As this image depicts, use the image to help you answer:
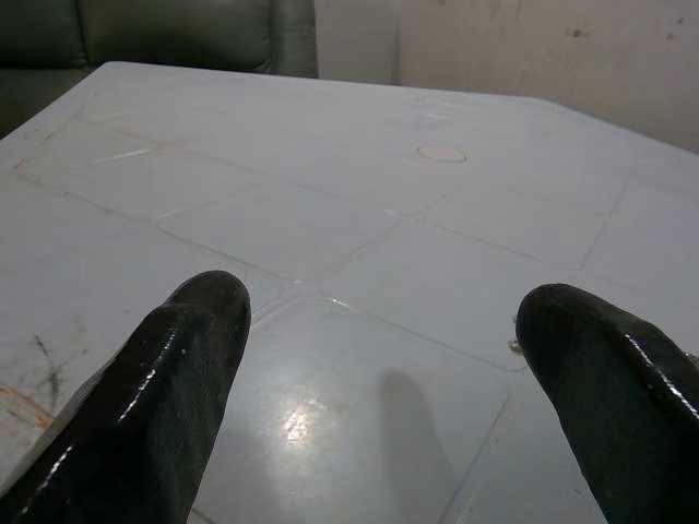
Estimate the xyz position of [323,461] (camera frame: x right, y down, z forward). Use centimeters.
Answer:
(-1.0, 6.5, 14.2)

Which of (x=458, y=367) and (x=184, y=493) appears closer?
(x=184, y=493)

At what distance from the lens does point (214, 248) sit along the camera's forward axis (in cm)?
24.8

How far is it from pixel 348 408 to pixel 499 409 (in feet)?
0.189

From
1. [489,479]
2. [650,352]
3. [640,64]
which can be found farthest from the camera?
[640,64]

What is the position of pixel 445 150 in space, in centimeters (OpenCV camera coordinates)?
(9.4, -11.2, 46.3)

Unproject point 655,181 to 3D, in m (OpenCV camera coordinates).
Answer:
(0.301, -0.076, 0.443)

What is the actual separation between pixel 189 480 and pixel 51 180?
30.3 cm

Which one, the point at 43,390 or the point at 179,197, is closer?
the point at 43,390

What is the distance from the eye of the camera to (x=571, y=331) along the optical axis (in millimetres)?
83

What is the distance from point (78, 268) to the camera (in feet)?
0.713

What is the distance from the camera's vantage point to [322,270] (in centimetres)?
24.0

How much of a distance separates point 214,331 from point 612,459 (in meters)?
0.070

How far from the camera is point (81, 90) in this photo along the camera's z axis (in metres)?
0.520

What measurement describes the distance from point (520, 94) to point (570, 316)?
1.050 m

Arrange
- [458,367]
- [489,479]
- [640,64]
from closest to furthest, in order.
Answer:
[489,479] → [458,367] → [640,64]

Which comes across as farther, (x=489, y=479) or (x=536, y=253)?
(x=536, y=253)

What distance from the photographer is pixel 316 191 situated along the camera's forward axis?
33.3 cm

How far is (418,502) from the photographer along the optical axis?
0.134 metres

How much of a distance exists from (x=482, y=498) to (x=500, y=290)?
124 mm

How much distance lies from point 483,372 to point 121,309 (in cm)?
15.8

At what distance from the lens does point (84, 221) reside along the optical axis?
0.848 ft

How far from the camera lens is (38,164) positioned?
323mm
